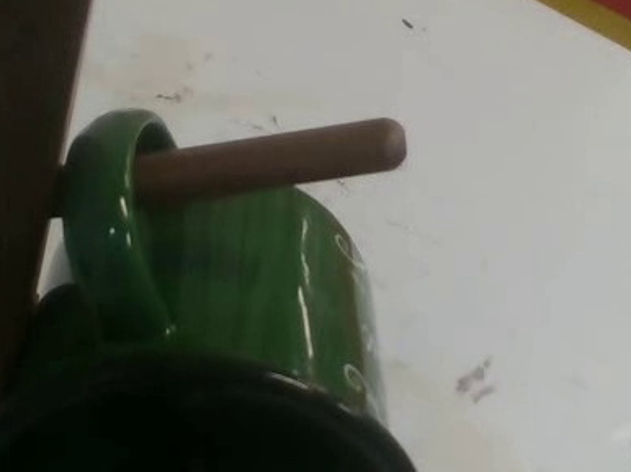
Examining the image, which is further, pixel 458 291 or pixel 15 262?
pixel 458 291

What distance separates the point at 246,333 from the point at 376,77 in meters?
0.339

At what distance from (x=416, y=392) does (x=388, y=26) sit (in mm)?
234

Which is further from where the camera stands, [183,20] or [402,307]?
[183,20]

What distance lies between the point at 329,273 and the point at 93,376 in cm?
5.8

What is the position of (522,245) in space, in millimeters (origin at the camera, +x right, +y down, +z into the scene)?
(90, 4, 439)

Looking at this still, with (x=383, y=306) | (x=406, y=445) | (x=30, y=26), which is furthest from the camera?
(x=383, y=306)

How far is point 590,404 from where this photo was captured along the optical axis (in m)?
0.387

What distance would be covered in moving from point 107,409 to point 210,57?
1.043 ft

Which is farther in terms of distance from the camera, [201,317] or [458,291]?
[458,291]

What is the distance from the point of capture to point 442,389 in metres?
0.365

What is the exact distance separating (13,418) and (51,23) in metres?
0.063

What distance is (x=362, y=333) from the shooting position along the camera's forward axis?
0.196 m

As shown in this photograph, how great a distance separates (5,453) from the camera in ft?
0.528

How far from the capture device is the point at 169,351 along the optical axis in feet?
0.521

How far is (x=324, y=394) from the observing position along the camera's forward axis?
0.165 meters

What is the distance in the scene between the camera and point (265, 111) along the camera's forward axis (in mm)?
443

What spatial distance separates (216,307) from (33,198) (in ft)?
0.118

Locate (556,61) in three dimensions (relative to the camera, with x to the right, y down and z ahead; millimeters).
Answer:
(131, -95, 559)

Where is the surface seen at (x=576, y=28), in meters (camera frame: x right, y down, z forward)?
(0.149, -0.119, 0.591)

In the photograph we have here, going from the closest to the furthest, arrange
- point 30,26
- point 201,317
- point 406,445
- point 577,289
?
point 30,26 → point 201,317 → point 406,445 → point 577,289

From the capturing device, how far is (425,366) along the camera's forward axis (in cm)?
37.1

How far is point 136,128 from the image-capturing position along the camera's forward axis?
0.585ft
